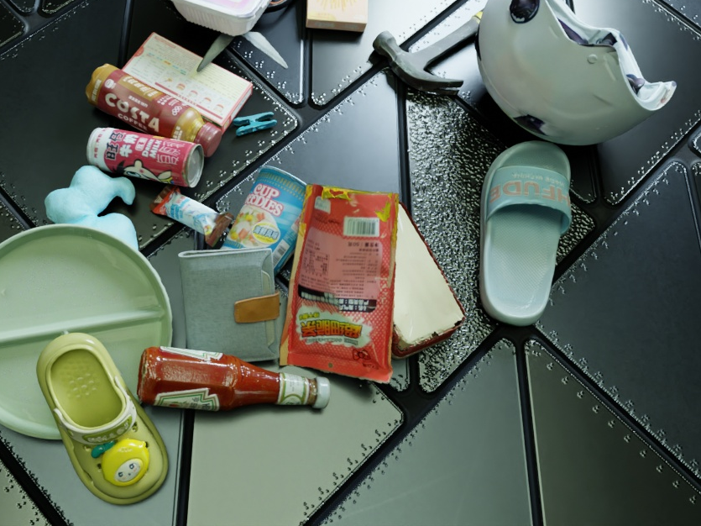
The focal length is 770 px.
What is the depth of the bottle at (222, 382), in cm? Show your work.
Edges: (138, 373), (330, 391)
Actual size across the line of sight ≈ 20.7 cm
Size in the image = sqrt((330 - 138)^2 + (391 - 373)^2) = 193 px
Depth = focal length * actual size / size in the image = 770 * 20.7 / 193 = 82.6 cm
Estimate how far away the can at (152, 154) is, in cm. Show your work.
Edges: (87, 145), (203, 166)
Actual size across the line of sight ≈ 14.4 cm
Size in the image = sqrt((203 - 87)^2 + (166 - 145)^2) = 118 px
Depth = focal length * actual size / size in the image = 770 * 14.4 / 118 = 94.0 cm
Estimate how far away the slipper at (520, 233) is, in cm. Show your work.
Edges: (528, 141), (524, 325)
Actual size across the line of sight ≈ 22.0 cm
Size in the image = sqrt((528 - 524)^2 + (325 - 141)^2) = 184 px
Depth = focal length * actual size / size in the image = 770 * 22.0 / 184 = 92.1 cm
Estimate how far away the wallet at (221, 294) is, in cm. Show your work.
Edges: (245, 248), (245, 361)
Actual size across the line of sight ≈ 12.2 cm
Size in the image = 361 - 248 = 113 px
Depth = focal length * actual size / size in the image = 770 * 12.2 / 113 = 83.1 cm
